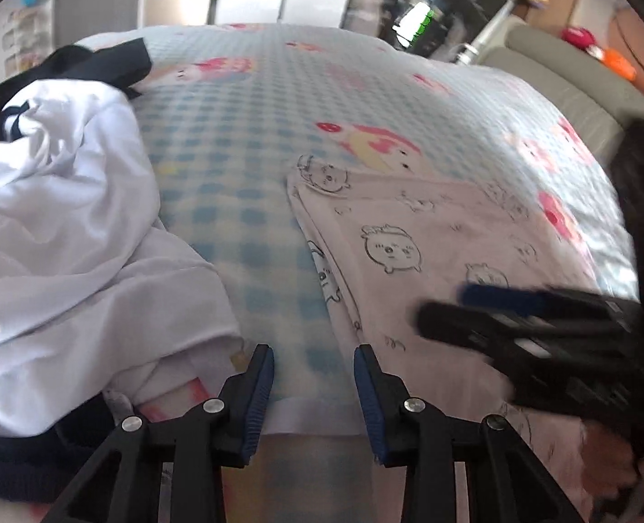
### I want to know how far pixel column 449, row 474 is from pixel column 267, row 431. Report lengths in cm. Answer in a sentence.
The estimated distance from pixel column 267, row 431 to pixel column 449, row 474 is 8cm.

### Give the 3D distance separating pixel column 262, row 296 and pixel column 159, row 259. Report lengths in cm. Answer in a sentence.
Taking depth into account, pixel column 262, row 296 and pixel column 159, row 259 are 5cm apart.

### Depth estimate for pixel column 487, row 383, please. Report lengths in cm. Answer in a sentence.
Pixel column 487, row 383 lies at roughly 13cm from the camera.

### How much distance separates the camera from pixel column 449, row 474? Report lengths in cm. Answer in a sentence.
The distance between the lens and pixel column 449, row 474 is 4cm.

